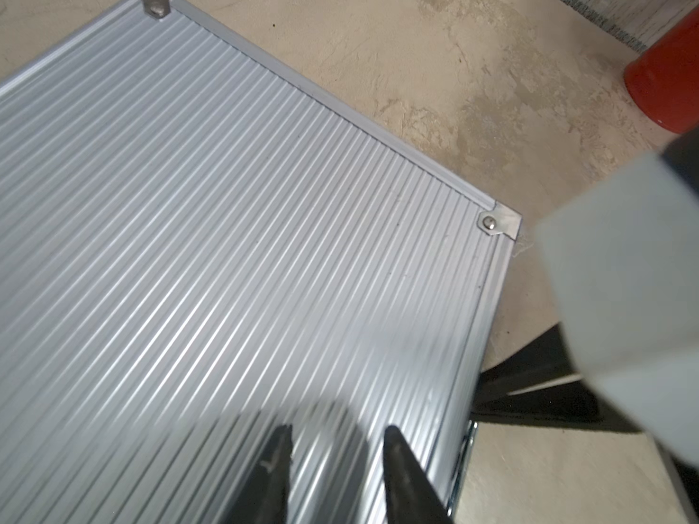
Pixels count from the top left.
The distance from the camera to the surface at <402, 45> is 10 in.
The camera is separated from the surface at <276, 107> by 6 in.
Of the surface at <637, 6> and the surface at <508, 111>, the one with the larger depth is the surface at <637, 6>.
Looking at the surface at <427, 369> and the surface at <0, 57>, the one further back is the surface at <0, 57>.
The z-distance from the camera to the surface at <82, 67> is 5 in.
The direct distance between the surface at <427, 369> and the surface at <0, 57> works out to 10 in.
The vector from the surface at <508, 111> to the surface at <82, 67> has a length of 11 in.
